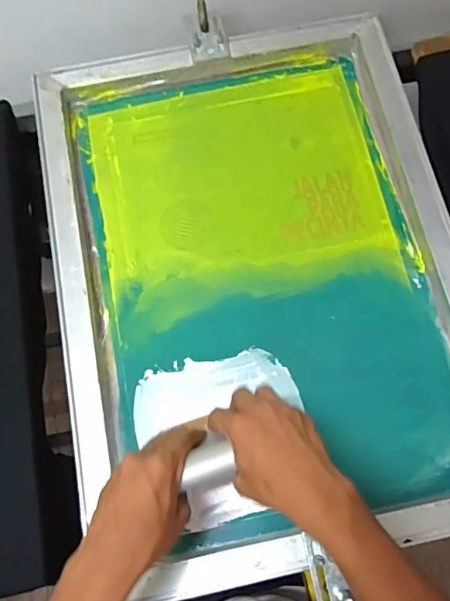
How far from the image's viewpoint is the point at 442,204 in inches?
22.09

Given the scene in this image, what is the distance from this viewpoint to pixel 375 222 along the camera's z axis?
58.8 cm

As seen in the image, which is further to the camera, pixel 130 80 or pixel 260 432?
pixel 130 80

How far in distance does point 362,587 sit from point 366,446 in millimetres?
202

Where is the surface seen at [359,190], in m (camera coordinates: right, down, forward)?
(0.173, -0.135, 0.609)

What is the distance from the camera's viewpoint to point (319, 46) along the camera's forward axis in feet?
2.240

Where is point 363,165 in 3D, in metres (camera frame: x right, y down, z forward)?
(0.181, -0.170, 0.623)

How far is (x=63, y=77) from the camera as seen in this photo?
0.692 m

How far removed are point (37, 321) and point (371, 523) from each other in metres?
0.504

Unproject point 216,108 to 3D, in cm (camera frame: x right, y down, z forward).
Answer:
(-0.9, -25.2, 67.6)

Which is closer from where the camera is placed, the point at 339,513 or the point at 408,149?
the point at 339,513

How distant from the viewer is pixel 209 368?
21.00 inches

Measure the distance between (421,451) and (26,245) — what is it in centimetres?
54.5

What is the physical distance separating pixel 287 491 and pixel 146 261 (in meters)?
0.353

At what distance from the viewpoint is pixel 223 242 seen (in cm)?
59.4

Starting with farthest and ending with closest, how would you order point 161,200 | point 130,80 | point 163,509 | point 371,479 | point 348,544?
point 130,80
point 161,200
point 371,479
point 163,509
point 348,544

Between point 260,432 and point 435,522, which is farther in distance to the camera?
point 435,522

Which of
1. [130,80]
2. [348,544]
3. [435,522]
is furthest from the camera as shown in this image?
[130,80]

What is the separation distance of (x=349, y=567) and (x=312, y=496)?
0.184 feet

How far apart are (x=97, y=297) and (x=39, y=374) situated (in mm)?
153

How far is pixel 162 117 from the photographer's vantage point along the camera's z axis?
2.222ft

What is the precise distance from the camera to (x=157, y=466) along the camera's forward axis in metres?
0.361

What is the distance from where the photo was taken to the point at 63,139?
2.137 ft
